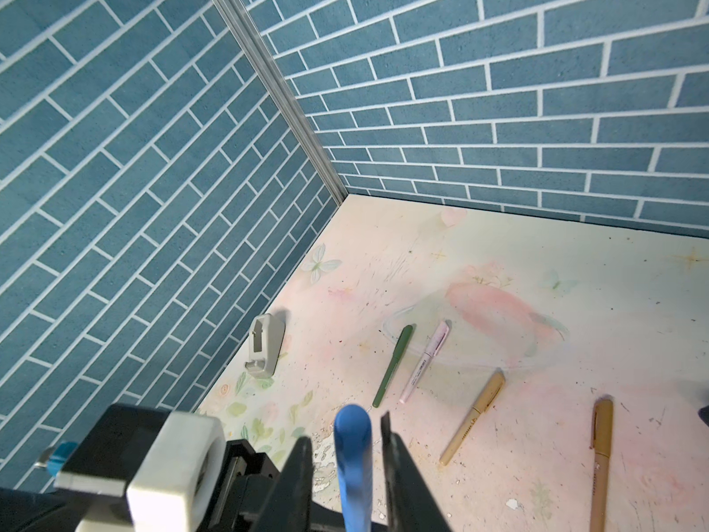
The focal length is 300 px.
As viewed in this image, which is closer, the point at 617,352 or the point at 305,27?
the point at 617,352

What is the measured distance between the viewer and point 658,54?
0.320 metres

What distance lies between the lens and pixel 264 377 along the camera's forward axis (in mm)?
597

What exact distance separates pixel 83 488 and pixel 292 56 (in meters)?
0.679

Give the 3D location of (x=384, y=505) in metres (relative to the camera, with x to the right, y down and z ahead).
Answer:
(0.040, 0.300, 0.391)

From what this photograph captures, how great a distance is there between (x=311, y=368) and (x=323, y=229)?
14.17 inches

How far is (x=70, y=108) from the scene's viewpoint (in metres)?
0.446

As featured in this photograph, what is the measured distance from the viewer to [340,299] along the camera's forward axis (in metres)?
0.636

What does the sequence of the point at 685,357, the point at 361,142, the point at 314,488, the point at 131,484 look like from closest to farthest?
the point at 131,484, the point at 685,357, the point at 314,488, the point at 361,142

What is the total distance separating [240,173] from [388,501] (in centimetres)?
68.8

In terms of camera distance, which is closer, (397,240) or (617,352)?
(617,352)

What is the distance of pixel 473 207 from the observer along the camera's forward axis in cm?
63.4

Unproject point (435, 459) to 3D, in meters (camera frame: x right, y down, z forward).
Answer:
(0.109, 0.245, 0.400)

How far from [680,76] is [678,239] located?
214 millimetres

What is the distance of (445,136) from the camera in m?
0.539

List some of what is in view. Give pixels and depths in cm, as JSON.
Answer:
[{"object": "pink pen", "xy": [425, 361], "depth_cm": 47.6}, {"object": "tan pen", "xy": [473, 420], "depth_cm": 40.2}, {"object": "green pen", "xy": [391, 365], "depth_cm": 49.5}]

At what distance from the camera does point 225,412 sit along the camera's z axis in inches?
23.58

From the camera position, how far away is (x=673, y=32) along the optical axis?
0.304m
